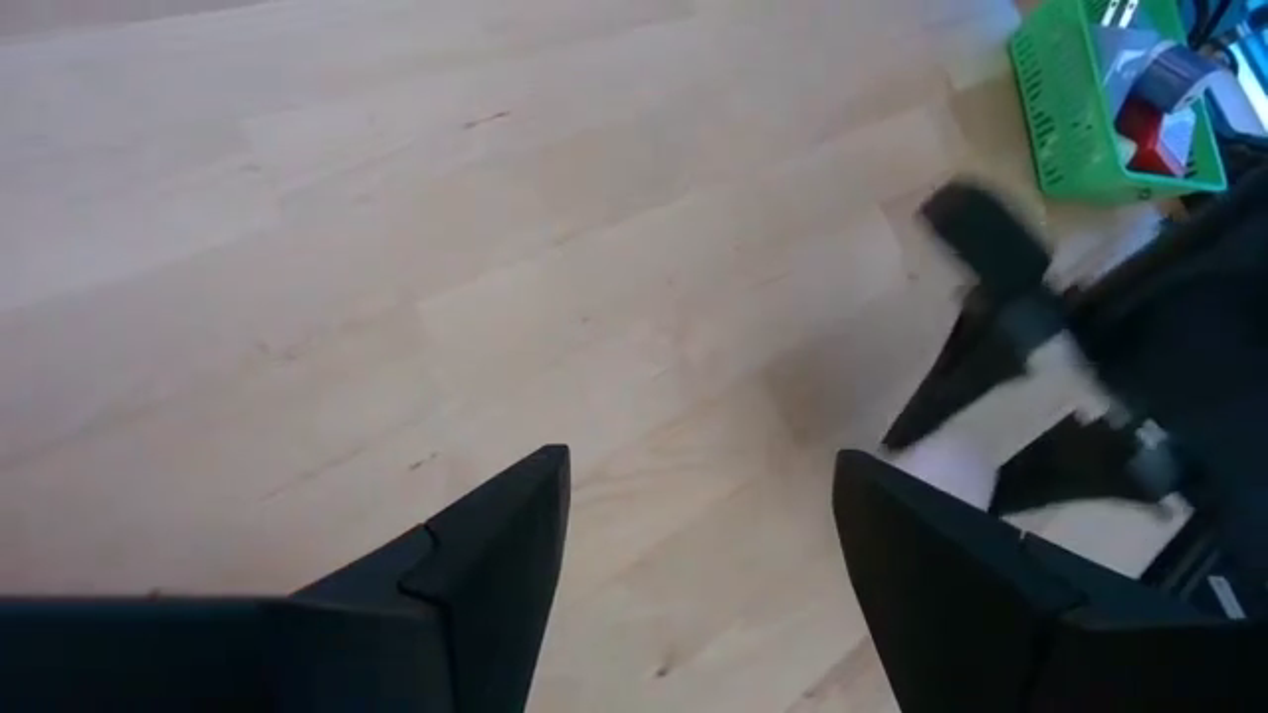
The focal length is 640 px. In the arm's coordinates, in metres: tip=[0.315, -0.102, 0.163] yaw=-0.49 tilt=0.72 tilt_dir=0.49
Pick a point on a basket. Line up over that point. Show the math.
Basket: at (1080, 169)
Going straight down, the gripper lands at: (482, 499)
Error right in the picture ≈ 0.359 m
Error up in the picture ≈ 0.209 m
Picture right, in the arm's axes = (cos(yaw), sin(yaw)) = (cos(-0.49), sin(-0.49)) = (0.882, -0.471)
Picture up, in the arm's axes = (-sin(yaw), cos(yaw)) = (0.471, 0.882)
Move = error right × picture right + error up × picture up = 0.359 × (0.882, -0.471) + 0.209 × (0.471, 0.882) = (0.415, 0.015) m
New position = tip + move = (0.315, -0.102) + (0.415, 0.015) = (0.730, -0.087) m
Length of the move = √(0.415² + 0.015²) = 0.415 m
Lined up to begin with (within 0.02 m)? 0.415 ≥ 0.02, so no
